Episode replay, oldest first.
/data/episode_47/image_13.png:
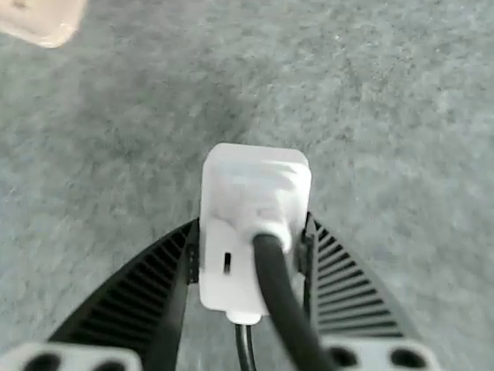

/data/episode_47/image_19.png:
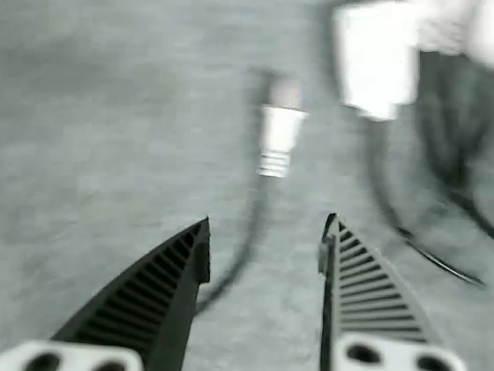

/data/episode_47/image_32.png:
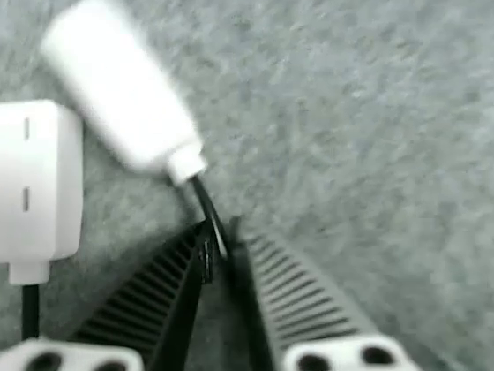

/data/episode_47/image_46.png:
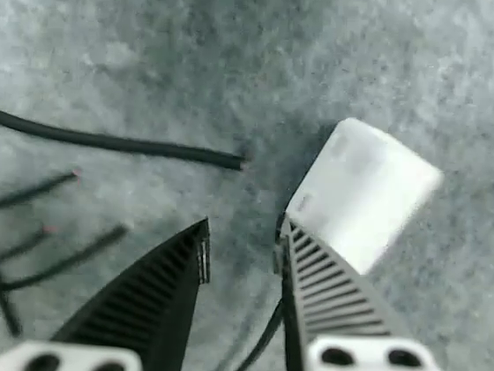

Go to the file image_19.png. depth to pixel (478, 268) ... 23 cm
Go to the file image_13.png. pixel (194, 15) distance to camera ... 19 cm
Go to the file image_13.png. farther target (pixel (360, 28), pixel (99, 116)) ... pixel (99, 116)
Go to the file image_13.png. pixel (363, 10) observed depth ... 17 cm
